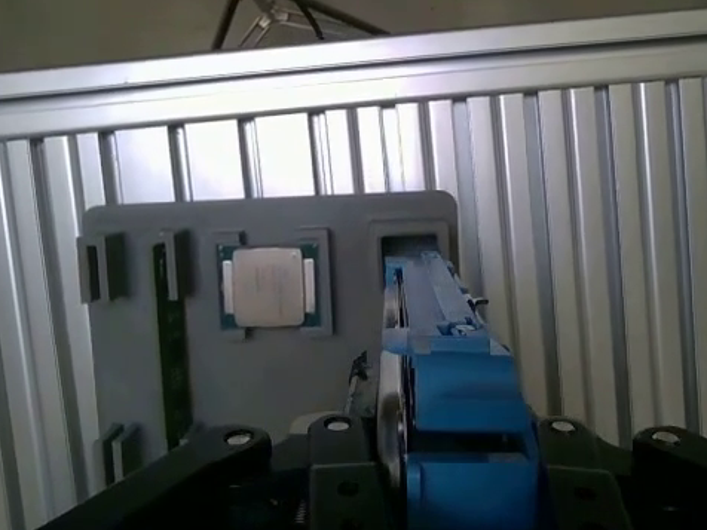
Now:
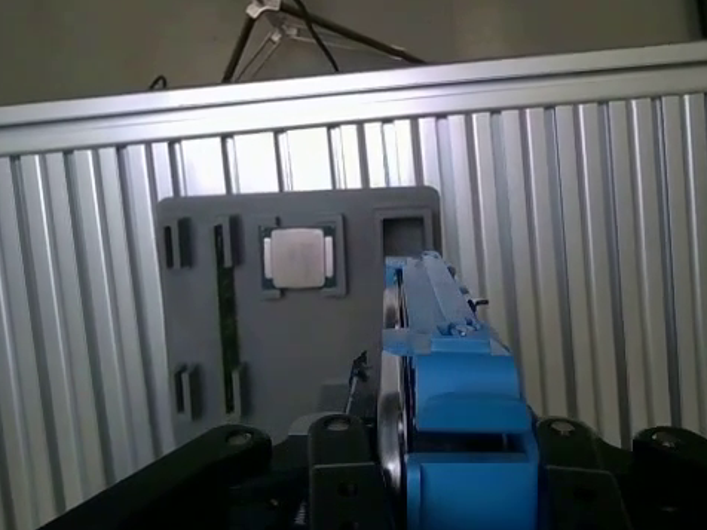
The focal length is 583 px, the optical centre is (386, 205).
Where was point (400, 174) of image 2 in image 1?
[404, 176]
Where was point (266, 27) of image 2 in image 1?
[253, 11]
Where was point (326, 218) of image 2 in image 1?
[306, 234]
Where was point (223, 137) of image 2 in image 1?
[171, 126]
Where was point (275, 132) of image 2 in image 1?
[240, 120]
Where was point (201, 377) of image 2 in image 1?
[141, 441]
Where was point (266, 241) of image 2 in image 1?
[226, 264]
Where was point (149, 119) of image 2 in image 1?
[76, 103]
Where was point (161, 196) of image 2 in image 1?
[88, 205]
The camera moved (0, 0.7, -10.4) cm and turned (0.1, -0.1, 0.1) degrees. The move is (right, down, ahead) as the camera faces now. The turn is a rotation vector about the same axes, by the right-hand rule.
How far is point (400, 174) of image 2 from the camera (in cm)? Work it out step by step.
Same point in image 1: (404, 176)
Lens distortion: small
Corrected for the turn = (404, 176) rotated by (-0.1, 0.1, -0.1) degrees = (405, 177)
Shift in x = 405 - 400 = 5 px, too small to triangulate
Depth by eye ~ 43.1 cm
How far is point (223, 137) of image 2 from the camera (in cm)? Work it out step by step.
Same point in image 1: (171, 126)
Lens distortion: small
Corrected for the turn = (171, 126) rotated by (-0.1, 0.1, -0.1) degrees = (172, 127)
Shift in x = 172 - 223 = -51 px
Pixels from centre = 172 - 386 = -214 px
Depth = (focal length * move right - pixels from centre * move ahead) / shift = (583 * 0 - (-214) * (-10.4)) / (-51) = (0 - 2225.6) / (-51) = -2225.6 / (-51) = 43.6 cm
